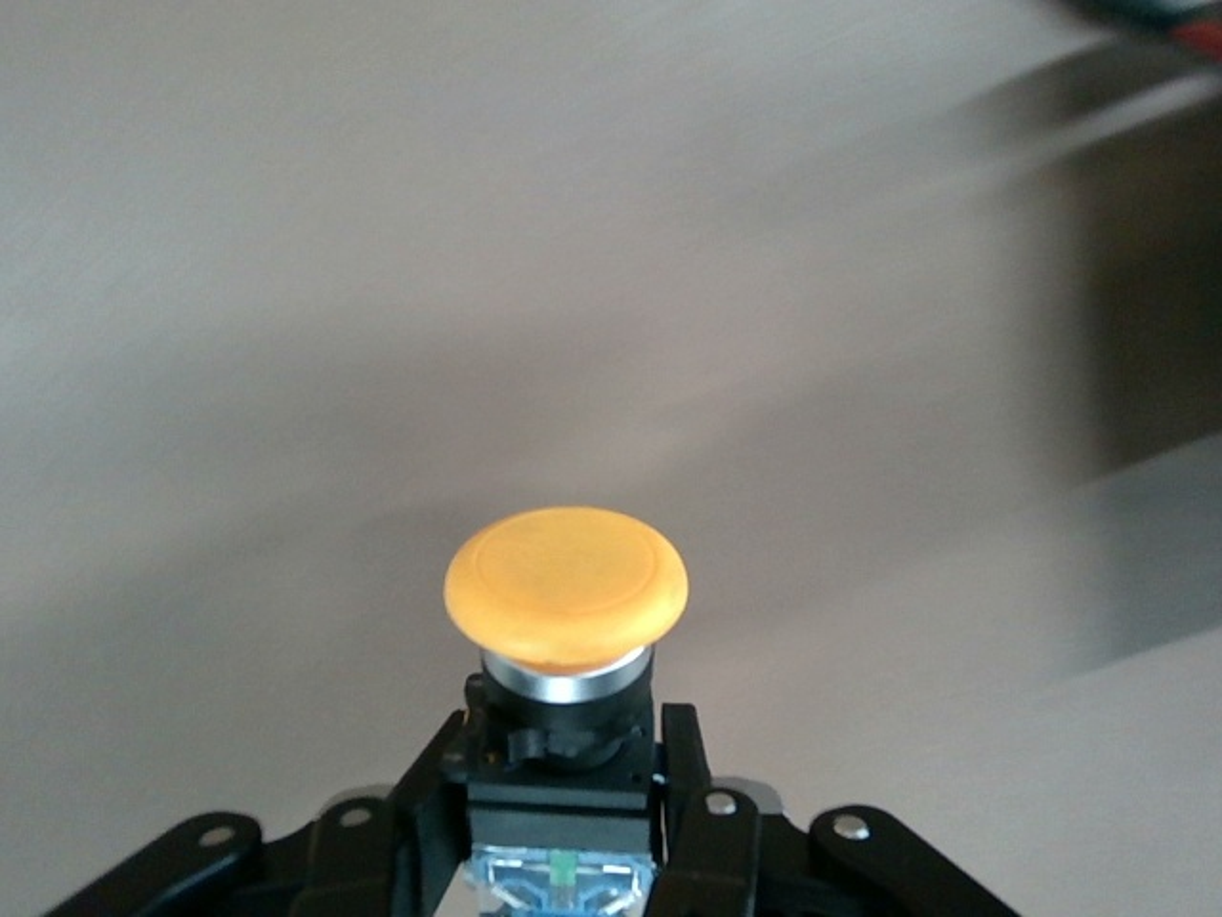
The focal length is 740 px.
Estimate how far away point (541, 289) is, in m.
0.186
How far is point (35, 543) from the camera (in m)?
0.193
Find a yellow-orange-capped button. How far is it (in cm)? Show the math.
Pixel: (562, 587)
Edges: (445, 590), (686, 590)
Apparent span = 686 - 445 = 241 px
Actual span ≈ 3.9 cm
Distance from the camera = focal length * actual span / apparent span = 740 * 3.9 / 241 = 12.0 cm
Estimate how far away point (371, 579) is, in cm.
20.8
